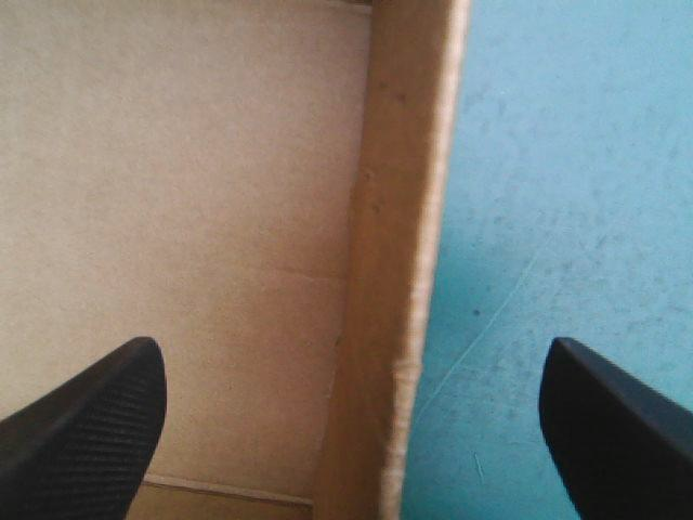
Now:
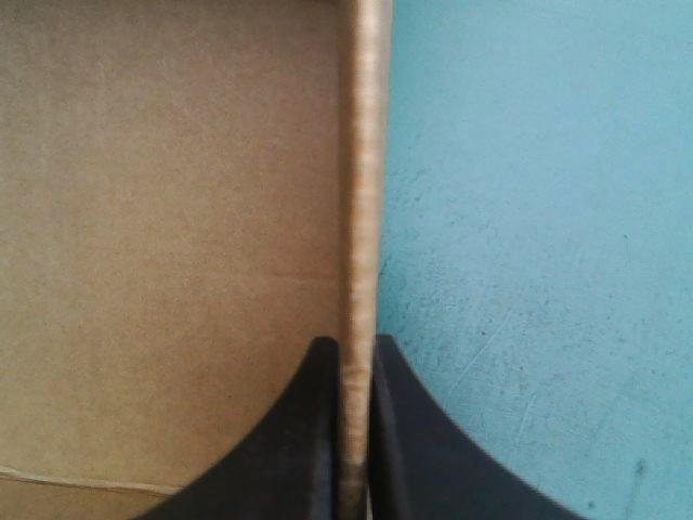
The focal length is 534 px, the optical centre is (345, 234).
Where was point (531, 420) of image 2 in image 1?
hidden
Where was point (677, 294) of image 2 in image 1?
out of view
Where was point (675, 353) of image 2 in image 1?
out of view
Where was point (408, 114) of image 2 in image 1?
out of view
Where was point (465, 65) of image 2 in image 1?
out of view
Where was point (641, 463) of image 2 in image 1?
out of view
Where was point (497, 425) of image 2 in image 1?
[504, 471]
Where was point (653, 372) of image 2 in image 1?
out of view
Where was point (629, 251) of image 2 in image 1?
out of view
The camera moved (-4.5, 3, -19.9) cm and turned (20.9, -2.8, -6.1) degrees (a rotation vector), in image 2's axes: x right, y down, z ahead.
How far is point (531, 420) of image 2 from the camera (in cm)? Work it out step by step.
Same point in image 1: hidden, so can't triangulate
Depth by eye: about 34.2 cm
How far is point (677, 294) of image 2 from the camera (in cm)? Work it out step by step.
Same point in image 1: out of view, so can't triangulate
Depth by eye: about 35.6 cm
